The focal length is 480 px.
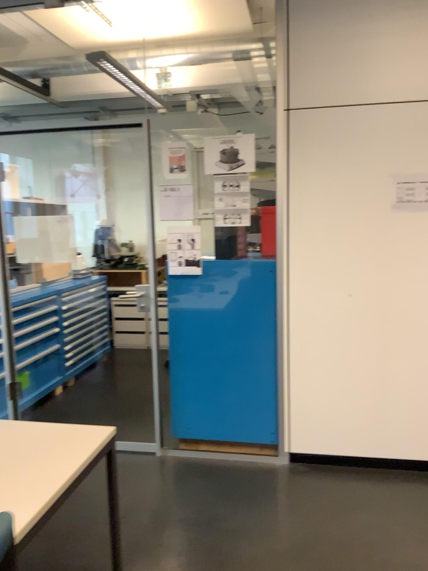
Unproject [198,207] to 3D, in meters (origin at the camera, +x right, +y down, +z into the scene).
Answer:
(-0.10, -0.46, 2.86)

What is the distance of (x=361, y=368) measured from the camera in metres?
2.79

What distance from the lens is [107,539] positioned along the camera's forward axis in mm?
2236

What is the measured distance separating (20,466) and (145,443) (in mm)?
1755

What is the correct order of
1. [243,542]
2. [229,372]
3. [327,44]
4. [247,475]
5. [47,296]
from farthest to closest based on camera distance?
[47,296] > [229,372] > [247,475] > [327,44] > [243,542]

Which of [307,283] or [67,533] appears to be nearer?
[67,533]

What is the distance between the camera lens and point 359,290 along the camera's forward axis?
8.97 feet

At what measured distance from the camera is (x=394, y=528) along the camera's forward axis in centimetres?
228

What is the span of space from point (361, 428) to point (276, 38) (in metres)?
2.29

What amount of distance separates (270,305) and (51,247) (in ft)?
4.76

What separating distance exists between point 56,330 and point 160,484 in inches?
77.3

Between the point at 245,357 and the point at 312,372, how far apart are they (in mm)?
412

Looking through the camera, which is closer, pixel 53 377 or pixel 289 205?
pixel 289 205

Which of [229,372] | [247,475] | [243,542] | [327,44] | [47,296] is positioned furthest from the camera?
[47,296]

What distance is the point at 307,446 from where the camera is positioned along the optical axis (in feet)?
9.58

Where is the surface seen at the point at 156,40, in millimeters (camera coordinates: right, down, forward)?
(-547, -2264, 4426)

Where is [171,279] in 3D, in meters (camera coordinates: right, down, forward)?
(-0.27, -0.03, 2.96)

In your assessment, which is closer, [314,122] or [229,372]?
[314,122]

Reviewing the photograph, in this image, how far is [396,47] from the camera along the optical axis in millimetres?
2527

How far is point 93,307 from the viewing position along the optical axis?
16.4ft

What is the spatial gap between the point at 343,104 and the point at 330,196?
0.50 m

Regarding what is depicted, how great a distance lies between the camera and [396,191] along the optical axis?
8.61 ft

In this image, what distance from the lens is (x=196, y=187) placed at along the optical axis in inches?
111
